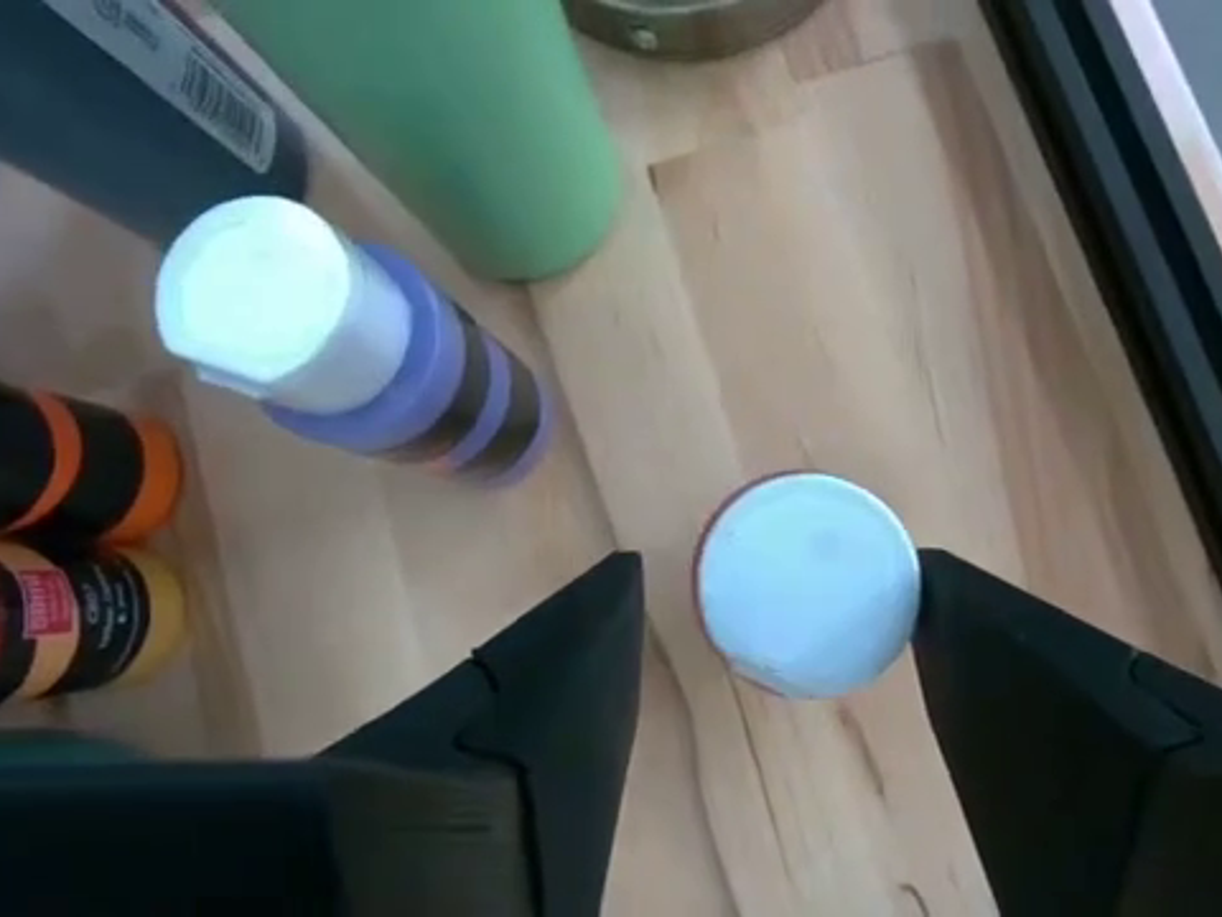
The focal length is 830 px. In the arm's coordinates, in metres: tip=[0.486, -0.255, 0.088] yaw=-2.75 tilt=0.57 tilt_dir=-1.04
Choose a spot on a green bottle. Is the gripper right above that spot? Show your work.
Green bottle: pixel (446, 85)
Going straight down, the gripper lands at: (796, 591)
Offset right in the image ≈ -0.053 m
Offset up in the image ≈ 0.078 m
Image right, in the arm's axes = (cos(yaw), sin(yaw)) = (cos(-2.75), sin(-2.75)) = (-0.924, -0.382)
Image up, in the arm's axes = (-sin(yaw), cos(yaw)) = (0.382, -0.924)
Move = offset right × image right + offset up × image up = -0.053 × (-0.924, -0.382) + 0.078 × (0.382, -0.924) = (0.079, -0.052) m
Goal = tip + move = (0.486, -0.255) + (0.079, -0.052) = (0.565, -0.307) m
Length of the move = √(0.079² + (-0.052)²) = 0.095 m
Lined up (within 0.02 m)? 0.095 ≥ 0.02, so no
